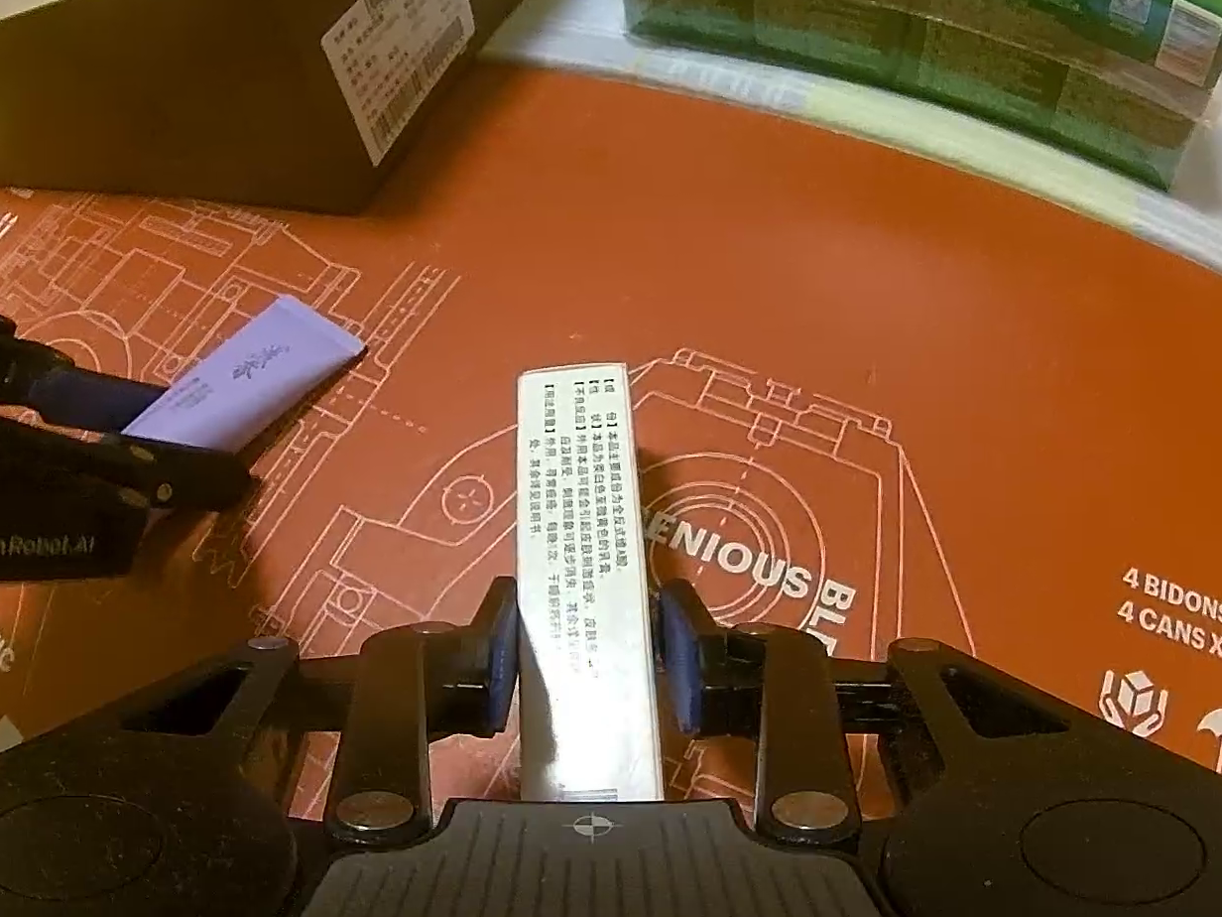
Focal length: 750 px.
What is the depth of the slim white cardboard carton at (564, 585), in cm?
13.4
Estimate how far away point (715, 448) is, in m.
0.205
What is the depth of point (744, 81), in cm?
29.2
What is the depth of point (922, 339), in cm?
21.7
